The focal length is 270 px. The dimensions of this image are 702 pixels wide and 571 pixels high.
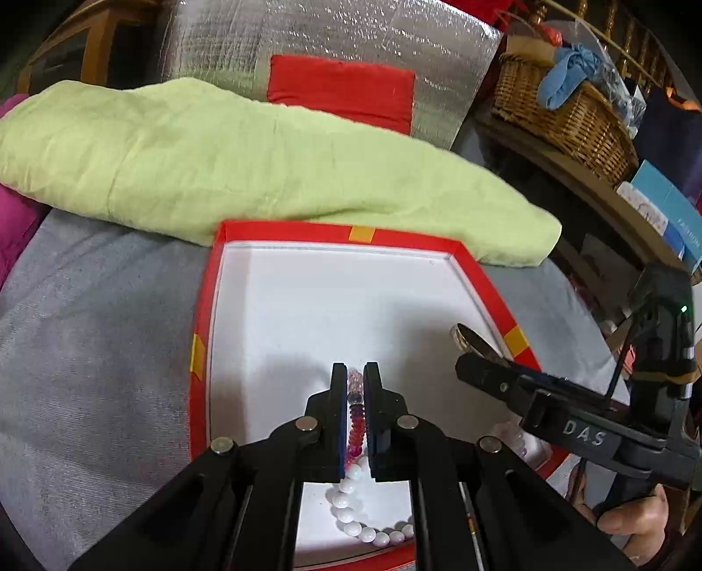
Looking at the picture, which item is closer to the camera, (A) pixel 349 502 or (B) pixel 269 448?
(B) pixel 269 448

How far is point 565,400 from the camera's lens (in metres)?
0.08

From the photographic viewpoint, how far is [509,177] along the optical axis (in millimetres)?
836

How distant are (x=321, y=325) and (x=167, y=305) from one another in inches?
4.97

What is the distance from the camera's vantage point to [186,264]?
0.688 ft

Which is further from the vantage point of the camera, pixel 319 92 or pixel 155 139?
pixel 319 92

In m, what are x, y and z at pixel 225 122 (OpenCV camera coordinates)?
(-0.134, -0.191, 0.219)

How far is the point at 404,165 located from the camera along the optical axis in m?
0.30

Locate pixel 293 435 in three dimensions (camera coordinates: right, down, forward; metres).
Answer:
(-0.017, 0.039, 0.071)

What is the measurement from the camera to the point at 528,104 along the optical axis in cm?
41.9

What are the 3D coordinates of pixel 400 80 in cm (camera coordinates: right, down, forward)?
(14.2, -62.7, 56.2)

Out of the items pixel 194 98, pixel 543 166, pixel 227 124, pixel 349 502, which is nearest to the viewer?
pixel 349 502

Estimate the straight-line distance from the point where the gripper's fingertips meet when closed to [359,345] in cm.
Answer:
6.8

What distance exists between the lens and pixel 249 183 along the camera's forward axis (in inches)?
8.18

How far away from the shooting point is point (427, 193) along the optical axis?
31.0 centimetres

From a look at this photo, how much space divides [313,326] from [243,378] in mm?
66

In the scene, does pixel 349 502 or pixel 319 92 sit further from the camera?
pixel 319 92

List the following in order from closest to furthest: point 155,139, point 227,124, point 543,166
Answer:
point 155,139 < point 227,124 < point 543,166

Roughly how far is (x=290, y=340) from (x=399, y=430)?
127 millimetres

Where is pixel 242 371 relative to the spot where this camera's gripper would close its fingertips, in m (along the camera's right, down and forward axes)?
(-0.070, 0.010, 0.030)

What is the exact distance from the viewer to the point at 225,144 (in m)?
0.20

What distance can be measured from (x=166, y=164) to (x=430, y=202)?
289 millimetres

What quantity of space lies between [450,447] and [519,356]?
20.2cm

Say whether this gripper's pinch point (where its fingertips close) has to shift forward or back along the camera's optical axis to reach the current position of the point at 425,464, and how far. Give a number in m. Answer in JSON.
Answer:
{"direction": "back", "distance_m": 0.073}

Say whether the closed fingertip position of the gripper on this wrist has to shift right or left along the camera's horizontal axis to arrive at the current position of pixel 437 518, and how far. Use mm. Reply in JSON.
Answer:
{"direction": "right", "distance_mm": 18}

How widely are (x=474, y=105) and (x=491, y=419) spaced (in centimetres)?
93.5

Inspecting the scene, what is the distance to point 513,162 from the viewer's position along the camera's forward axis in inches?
30.94
